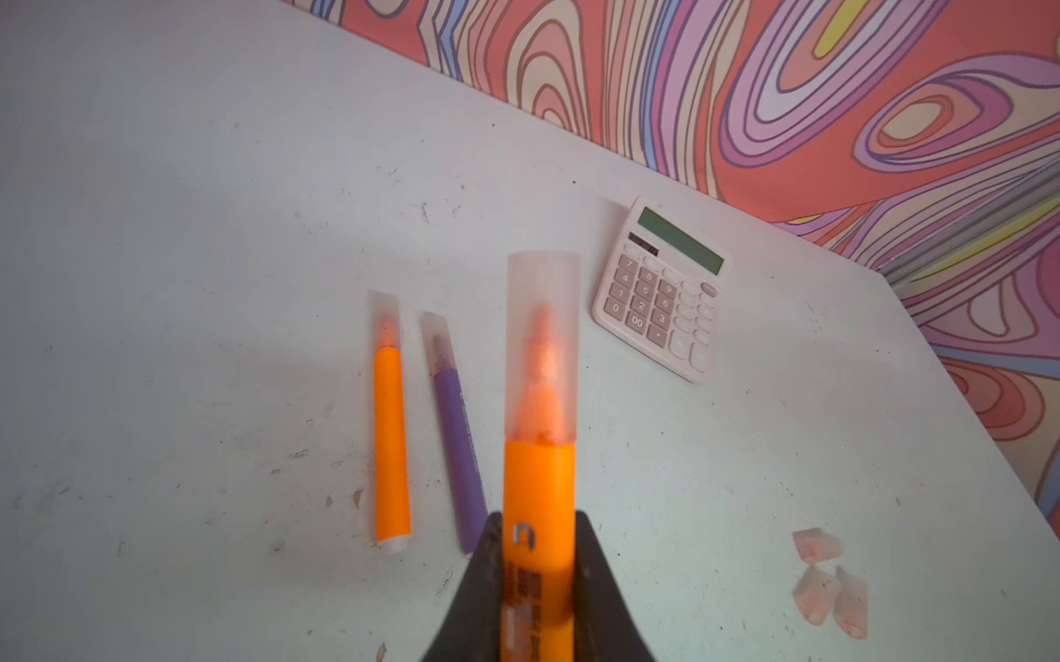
- Which direction, left or right, in the image should the pen cap at (384, 302) be carried to place it onto the pale calculator?
= right
- Someone behind the camera has a finger on the pale calculator. Should I tell them to slide it left or right to reach the pen cap at (384, 302)?
= left
